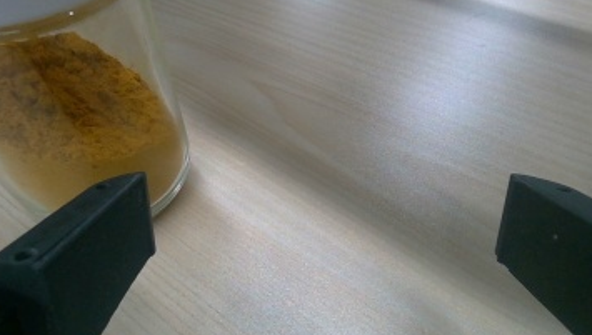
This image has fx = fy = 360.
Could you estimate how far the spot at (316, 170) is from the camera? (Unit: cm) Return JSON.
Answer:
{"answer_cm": 19.5}
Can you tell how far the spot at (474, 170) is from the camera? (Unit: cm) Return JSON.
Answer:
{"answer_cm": 19.8}
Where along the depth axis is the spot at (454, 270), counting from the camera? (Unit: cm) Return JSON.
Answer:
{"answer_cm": 16.0}
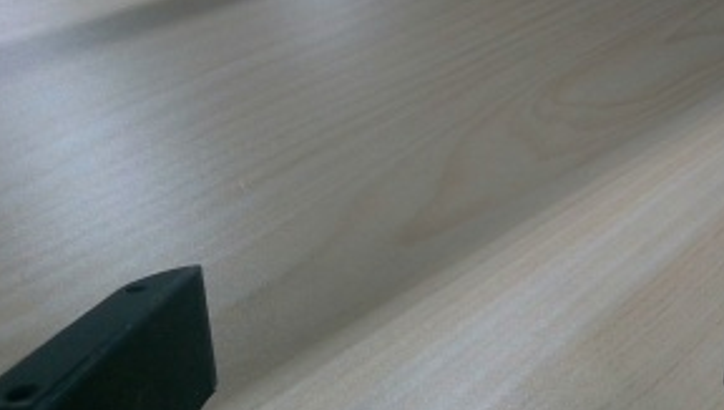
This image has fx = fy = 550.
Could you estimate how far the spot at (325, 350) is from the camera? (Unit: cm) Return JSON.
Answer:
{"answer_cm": 13.8}
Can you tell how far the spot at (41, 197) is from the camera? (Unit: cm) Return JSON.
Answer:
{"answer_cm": 19.2}
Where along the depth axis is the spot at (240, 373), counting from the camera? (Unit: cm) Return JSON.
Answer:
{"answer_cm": 13.6}
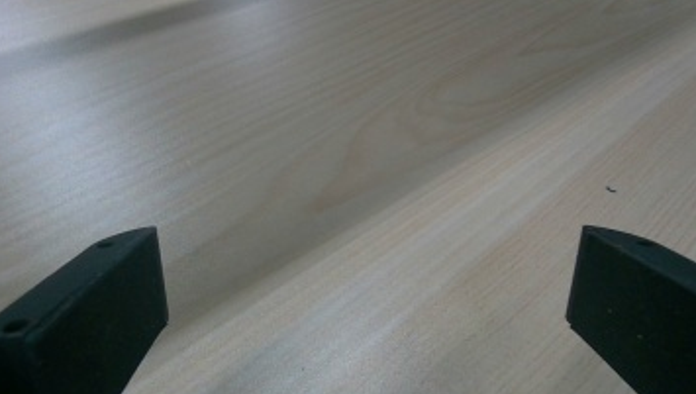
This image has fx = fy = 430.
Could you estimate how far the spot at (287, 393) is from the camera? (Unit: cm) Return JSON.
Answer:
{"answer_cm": 11.5}
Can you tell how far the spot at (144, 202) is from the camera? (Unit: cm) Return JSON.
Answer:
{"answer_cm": 16.3}
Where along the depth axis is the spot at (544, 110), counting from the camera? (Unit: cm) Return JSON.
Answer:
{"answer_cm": 21.4}
